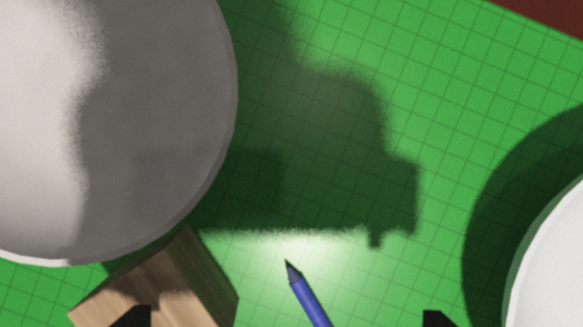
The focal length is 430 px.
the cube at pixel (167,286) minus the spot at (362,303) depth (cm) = -5.4
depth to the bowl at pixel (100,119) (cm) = 20.9
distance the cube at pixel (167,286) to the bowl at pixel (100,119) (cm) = 9.1
